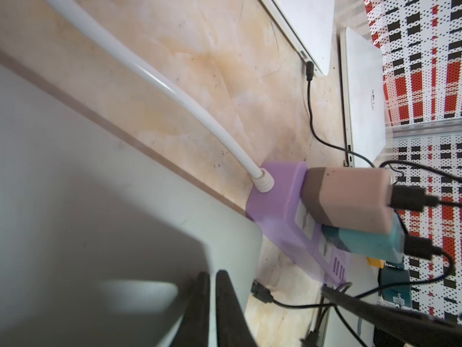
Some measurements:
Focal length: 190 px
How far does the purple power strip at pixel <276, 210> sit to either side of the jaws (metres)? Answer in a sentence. Taken left-right from the claw, the purple power strip at pixel <276, 210> is located 0.044 meters right.
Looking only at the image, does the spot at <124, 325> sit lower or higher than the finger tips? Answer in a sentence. In the image, the spot at <124, 325> appears lower than the finger tips.
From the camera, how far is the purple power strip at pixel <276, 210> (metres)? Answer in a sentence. Looking through the camera, the purple power strip at pixel <276, 210> is about 0.128 meters away.
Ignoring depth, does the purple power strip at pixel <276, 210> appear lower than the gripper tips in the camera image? No.
